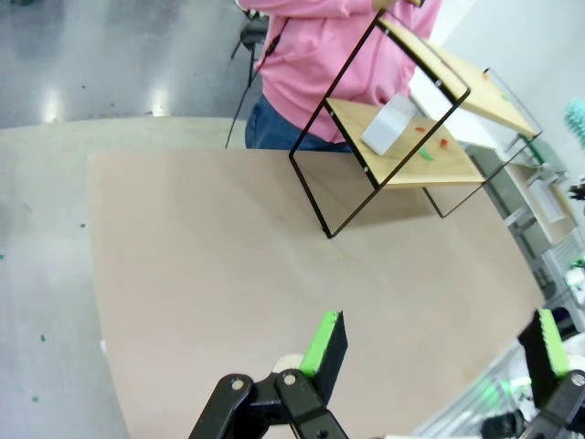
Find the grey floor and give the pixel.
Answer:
(55, 101)

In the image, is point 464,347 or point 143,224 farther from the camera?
point 464,347

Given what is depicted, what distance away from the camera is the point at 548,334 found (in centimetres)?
9.9

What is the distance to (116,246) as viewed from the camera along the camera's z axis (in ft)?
1.435

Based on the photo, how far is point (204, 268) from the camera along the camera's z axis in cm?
52.9

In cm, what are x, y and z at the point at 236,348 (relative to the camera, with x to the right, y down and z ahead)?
(-9.6, 17.1, 47.8)

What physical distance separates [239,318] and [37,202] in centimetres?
123.5

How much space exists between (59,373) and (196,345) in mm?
888

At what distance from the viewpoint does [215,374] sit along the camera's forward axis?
426 mm

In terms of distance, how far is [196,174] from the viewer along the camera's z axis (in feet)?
2.019

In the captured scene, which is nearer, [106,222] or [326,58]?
[106,222]

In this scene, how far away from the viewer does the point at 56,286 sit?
1.020 metres

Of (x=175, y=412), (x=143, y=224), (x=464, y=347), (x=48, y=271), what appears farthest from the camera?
(x=48, y=271)

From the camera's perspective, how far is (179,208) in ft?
1.829

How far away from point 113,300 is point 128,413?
152 millimetres

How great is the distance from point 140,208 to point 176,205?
0.234 feet

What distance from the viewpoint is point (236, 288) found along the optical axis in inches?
21.37

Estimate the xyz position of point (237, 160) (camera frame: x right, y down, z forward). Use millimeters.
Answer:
(-134, -165, 693)
